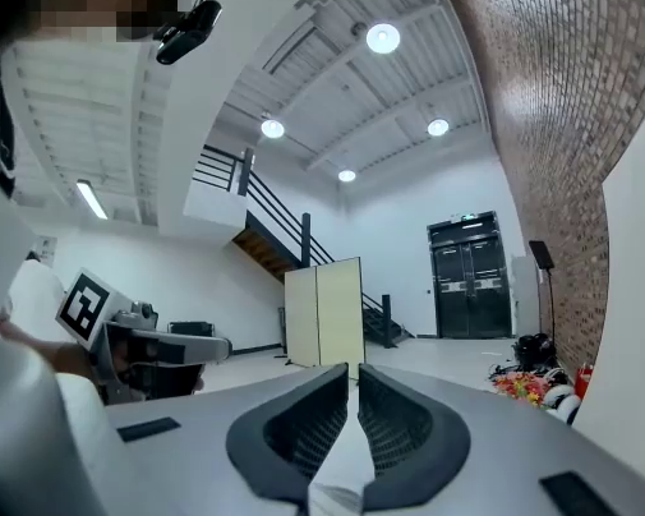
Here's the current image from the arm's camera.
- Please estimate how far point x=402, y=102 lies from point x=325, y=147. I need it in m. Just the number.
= 2.72
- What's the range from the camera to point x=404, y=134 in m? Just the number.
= 5.06
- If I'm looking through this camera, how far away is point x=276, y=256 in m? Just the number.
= 4.39
